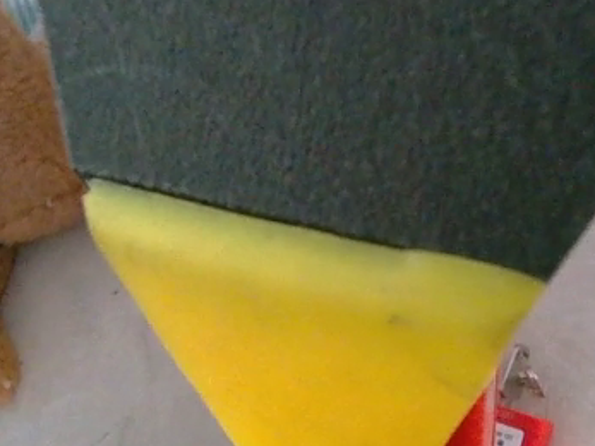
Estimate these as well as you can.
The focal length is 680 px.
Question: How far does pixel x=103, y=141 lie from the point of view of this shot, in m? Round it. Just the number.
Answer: 0.05

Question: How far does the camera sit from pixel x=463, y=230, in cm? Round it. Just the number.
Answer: 4

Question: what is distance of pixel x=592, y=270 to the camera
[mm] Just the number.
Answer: 274

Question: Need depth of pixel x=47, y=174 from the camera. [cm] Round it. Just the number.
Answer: 39

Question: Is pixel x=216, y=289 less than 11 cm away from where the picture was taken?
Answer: yes

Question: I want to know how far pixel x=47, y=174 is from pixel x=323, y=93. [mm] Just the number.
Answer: 375

